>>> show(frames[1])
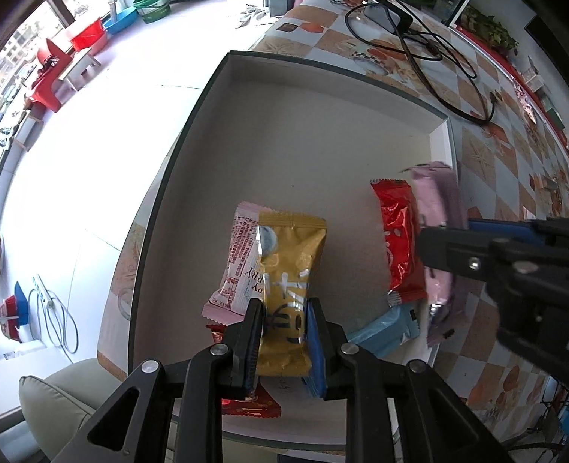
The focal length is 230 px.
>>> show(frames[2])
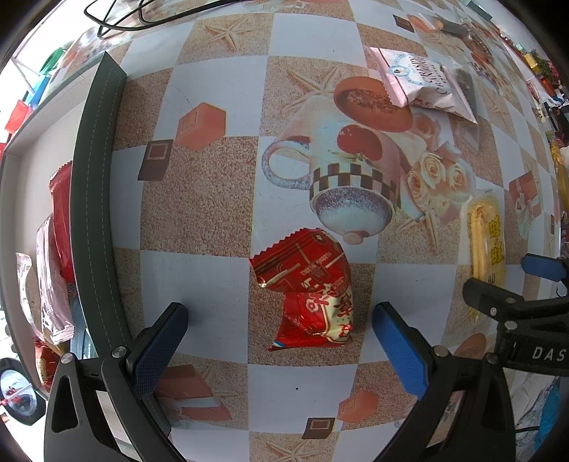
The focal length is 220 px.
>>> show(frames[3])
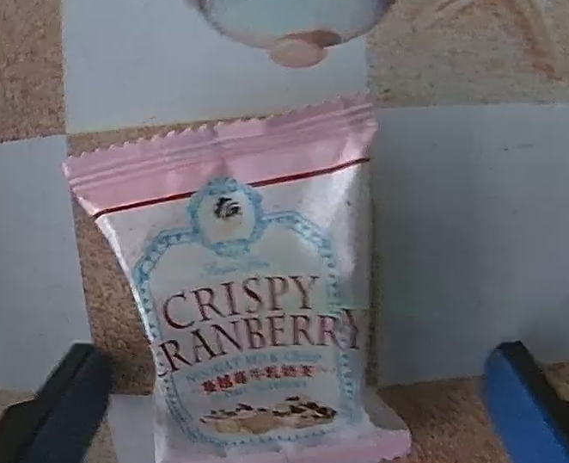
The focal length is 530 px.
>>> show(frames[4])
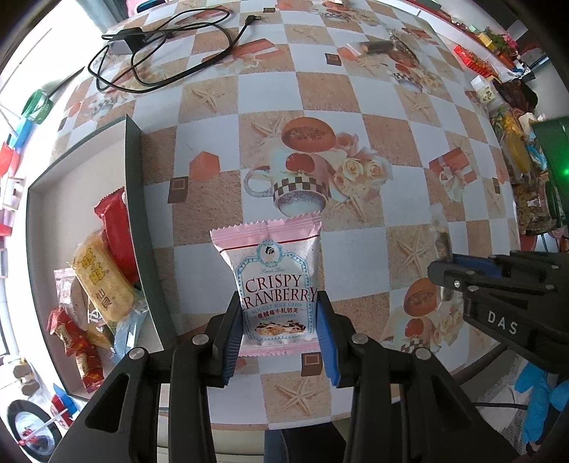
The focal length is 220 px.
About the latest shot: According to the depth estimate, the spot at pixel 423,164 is 204 mm from the camera.
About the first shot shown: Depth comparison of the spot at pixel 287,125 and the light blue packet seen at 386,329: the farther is the spot at pixel 287,125.
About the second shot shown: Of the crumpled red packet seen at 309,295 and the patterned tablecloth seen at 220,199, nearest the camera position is the crumpled red packet.
